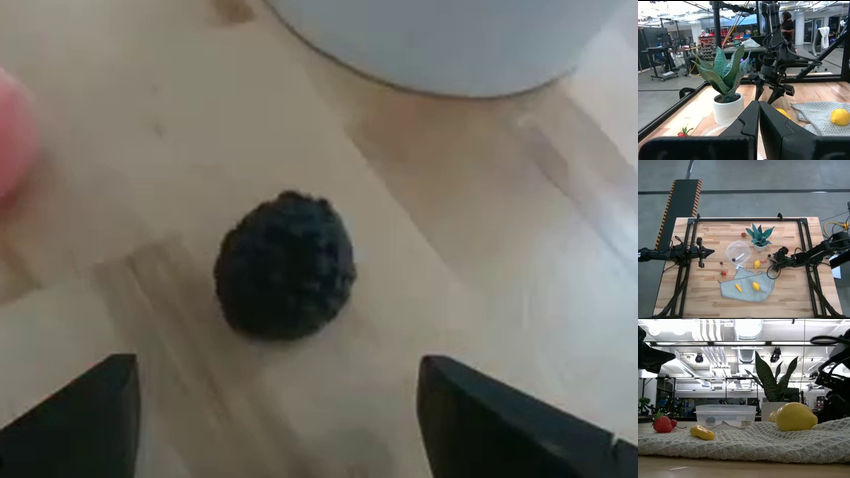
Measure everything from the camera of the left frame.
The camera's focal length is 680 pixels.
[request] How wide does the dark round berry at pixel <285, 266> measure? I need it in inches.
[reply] Approximately 0.9 in
